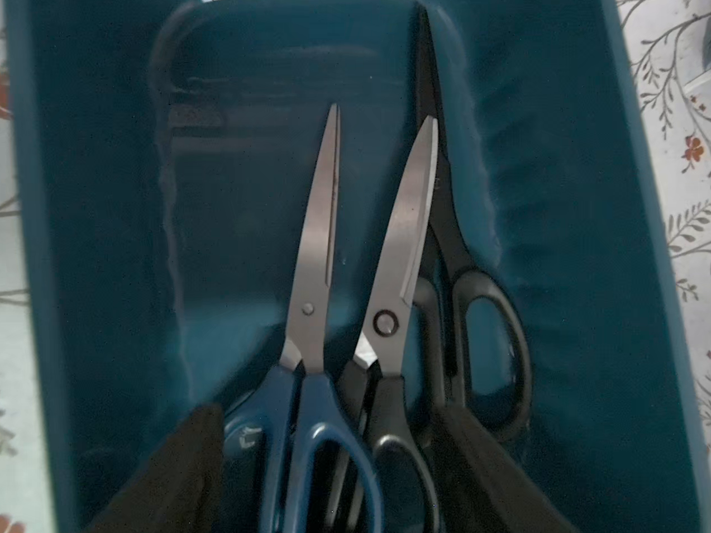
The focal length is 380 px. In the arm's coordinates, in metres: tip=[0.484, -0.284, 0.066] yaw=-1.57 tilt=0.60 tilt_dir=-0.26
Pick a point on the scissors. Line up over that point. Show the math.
Scissors: at (286, 397)
Spot straight below the gripper: (319, 374)
Offset right in the image ≈ -0.012 m
Offset up in the image ≈ -0.006 m
Image right, in the arm's axes = (cos(yaw), sin(yaw)) = (cos(-1.57), sin(-1.57)) = (0.001, -1.000)
Image up, in the arm's axes = (-sin(yaw), cos(yaw)) = (1.000, 0.001)
Move = offset right × image right + offset up × image up = -0.012 × (0.001, -1.000) + (-0.006) × (1.000, 0.001) = (-0.006, 0.012) m
New position = tip + move = (0.484, -0.284) + (-0.006, 0.012) = (0.478, -0.272) m
Length of the move = √((-0.006)² + 0.012²) = 0.013 m
Lined up before moving (within 0.02 m)? 0.013 < 0.02, so yes
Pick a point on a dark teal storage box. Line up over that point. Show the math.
Dark teal storage box: at (294, 31)
Spot straight below the gripper: (319, 374)
Offset right in the image ≈ -0.010 m
Offset up in the image ≈ 0.129 m
Image right, in the arm's axes = (cos(yaw), sin(yaw)) = (cos(-1.57), sin(-1.57)) = (0.001, -1.000)
Image up, in the arm's axes = (-sin(yaw), cos(yaw)) = (1.000, 0.001)
Move = offset right × image right + offset up × image up = -0.010 × (0.001, -1.000) + 0.129 × (1.000, 0.001) = (0.129, 0.010) m
New position = tip + move = (0.484, -0.284) + (0.129, 0.010) = (0.613, -0.274) m
Length of the move = √(0.129² + 0.010²) = 0.129 m
Lined up before moving (within 0.02 m)? 0.129 ≥ 0.02, so no
